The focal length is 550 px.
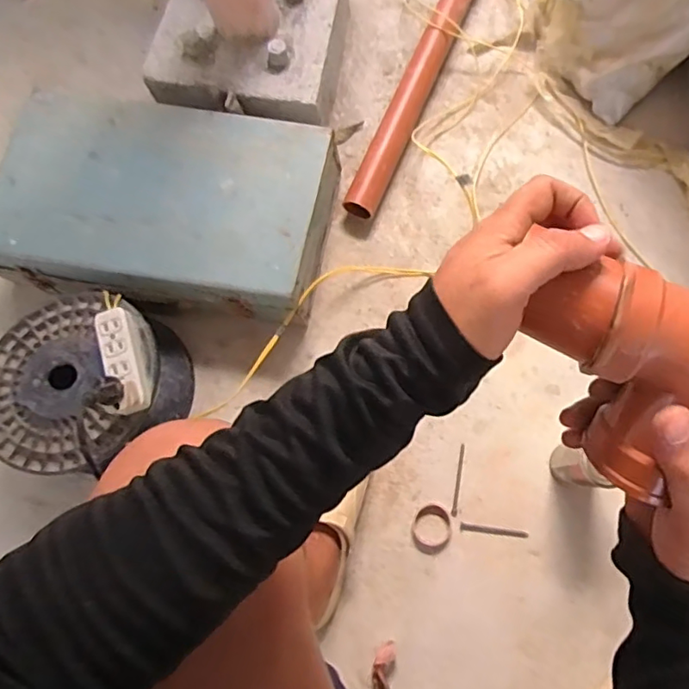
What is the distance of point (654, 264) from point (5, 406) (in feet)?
3.33

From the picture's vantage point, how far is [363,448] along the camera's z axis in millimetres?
283

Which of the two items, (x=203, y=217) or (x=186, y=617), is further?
(x=203, y=217)

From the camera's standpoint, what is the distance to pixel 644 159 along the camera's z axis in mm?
912

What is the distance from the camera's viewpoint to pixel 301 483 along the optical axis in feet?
0.92

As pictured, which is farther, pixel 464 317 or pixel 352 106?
pixel 352 106

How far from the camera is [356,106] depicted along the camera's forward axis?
3.316 feet

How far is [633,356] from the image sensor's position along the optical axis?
0.809 ft

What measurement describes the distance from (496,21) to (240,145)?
611 millimetres

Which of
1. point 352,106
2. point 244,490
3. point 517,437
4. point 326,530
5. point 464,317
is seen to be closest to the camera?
point 464,317

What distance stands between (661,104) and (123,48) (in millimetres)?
1062

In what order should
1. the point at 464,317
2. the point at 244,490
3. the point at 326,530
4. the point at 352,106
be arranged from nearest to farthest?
the point at 464,317, the point at 244,490, the point at 326,530, the point at 352,106

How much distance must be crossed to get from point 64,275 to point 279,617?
65.9cm

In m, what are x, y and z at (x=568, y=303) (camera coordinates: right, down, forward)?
(0.111, -0.020, 0.257)

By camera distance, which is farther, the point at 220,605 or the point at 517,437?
the point at 517,437

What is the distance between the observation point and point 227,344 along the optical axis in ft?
3.05

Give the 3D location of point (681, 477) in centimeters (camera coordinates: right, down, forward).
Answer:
(16.1, 6.3, 24.8)

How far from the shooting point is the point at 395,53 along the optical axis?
1.04 m

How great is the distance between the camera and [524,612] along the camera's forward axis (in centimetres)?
78.2

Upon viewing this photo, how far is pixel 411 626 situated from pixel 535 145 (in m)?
0.82

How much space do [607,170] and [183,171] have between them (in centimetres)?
72.1

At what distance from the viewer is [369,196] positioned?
921 mm

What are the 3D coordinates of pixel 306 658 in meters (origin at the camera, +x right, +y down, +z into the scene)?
(-0.025, 0.239, 0.454)
